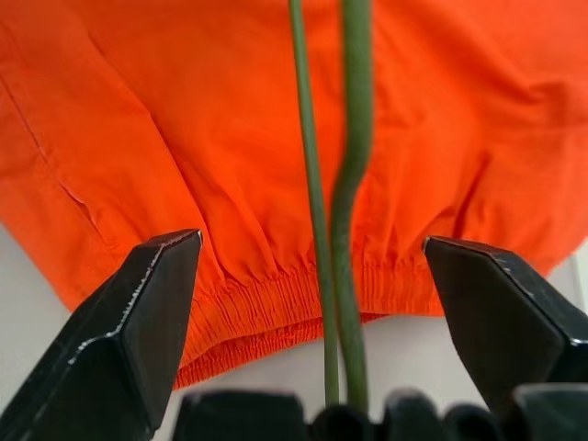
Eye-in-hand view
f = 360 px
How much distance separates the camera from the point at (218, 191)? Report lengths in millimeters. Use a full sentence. The point at (218, 191) is at a depth of 180 millimetres.
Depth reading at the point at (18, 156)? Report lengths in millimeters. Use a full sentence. The point at (18, 156) appears at a camera distance of 176 millimetres.
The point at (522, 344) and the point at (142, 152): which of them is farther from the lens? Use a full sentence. Comparing the point at (522, 344) with the point at (142, 152), the object at greater depth is the point at (142, 152).
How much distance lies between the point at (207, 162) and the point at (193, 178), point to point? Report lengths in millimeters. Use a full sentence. The 3D distance between the point at (207, 162) and the point at (193, 178) comes to 11 millimetres.
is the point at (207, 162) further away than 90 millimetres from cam Yes
